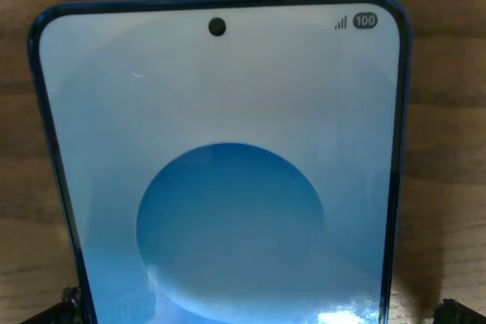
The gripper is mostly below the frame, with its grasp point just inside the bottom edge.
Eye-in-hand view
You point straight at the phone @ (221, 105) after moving 0.3 inches to the left and 2.3 inches up.
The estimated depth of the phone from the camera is 2.8 inches.
